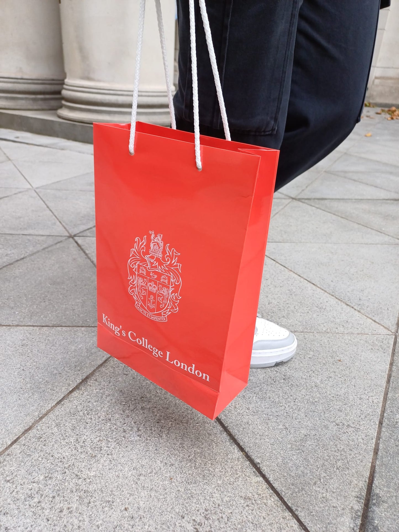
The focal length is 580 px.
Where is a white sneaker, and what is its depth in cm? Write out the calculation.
Location: (271, 344)
Edge pixels: (266, 367), (275, 323)
Apparent size = √((275 − 266)² + (367 − 323)²) = 45 px
Real size ≈ 8.0 cm
Distance = focal length × real size / apparent size = 580 × 8.0 / 45 = 103.1 cm
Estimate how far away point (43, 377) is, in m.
0.975
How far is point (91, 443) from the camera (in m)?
0.865
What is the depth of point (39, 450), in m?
0.853
